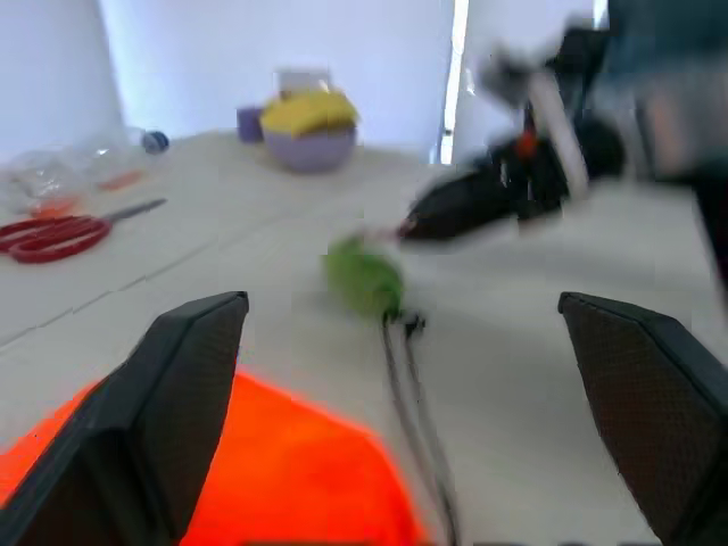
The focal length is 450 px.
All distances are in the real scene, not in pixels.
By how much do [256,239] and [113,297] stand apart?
0.447ft

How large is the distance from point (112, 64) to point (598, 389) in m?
1.042

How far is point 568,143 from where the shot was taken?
0.778 ft

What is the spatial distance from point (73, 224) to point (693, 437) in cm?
48.2

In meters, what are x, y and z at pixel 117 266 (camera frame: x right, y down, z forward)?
(-0.200, -0.008, 0.363)

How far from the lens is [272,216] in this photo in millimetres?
475

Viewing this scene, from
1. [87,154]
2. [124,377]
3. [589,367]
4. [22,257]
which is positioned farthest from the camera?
[87,154]

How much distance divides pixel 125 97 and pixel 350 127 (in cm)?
55.3

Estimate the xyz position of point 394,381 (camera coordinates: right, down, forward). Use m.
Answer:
(0.017, 0.058, 0.247)

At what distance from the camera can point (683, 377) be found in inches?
2.56

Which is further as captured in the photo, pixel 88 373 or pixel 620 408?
pixel 88 373

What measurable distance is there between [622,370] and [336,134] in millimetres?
600

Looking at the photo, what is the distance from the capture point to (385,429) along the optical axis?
216mm

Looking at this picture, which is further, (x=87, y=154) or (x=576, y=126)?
(x=87, y=154)

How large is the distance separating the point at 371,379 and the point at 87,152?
0.438 m

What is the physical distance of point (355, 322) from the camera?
298 millimetres

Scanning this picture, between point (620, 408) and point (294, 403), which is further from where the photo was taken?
point (294, 403)

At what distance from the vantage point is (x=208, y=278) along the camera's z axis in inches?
13.78

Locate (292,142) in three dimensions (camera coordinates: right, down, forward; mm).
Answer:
(-94, -178, 598)

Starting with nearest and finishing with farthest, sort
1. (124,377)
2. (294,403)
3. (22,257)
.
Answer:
1. (124,377)
2. (294,403)
3. (22,257)

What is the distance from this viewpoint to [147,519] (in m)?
0.064

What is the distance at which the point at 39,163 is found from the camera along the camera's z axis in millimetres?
429

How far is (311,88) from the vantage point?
0.656m
